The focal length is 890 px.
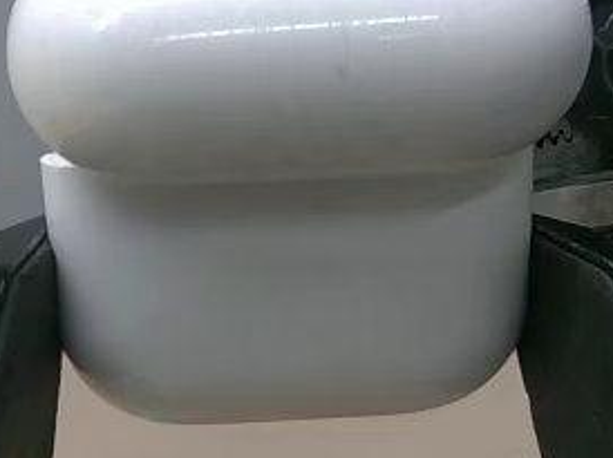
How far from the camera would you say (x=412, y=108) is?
2.89 inches

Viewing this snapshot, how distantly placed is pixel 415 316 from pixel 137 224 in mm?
29

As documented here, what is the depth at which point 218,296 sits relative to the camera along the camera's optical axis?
0.086 meters

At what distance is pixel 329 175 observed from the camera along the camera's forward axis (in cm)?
7.8

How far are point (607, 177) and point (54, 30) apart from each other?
79mm

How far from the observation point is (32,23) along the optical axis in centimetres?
7.0

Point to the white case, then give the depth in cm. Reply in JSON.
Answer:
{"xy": [287, 197], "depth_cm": 8.3}

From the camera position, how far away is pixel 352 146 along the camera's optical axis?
7.5 centimetres

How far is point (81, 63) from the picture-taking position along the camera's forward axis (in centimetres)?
6.9

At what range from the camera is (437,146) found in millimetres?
76

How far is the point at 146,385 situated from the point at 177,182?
0.93 inches

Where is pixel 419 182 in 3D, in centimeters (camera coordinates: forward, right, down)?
(8.4, 1.0, -0.4)

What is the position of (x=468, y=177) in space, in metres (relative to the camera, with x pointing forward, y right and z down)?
(0.085, 0.015, -0.005)

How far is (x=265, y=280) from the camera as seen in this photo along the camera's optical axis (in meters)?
0.086

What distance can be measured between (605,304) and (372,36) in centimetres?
3.1
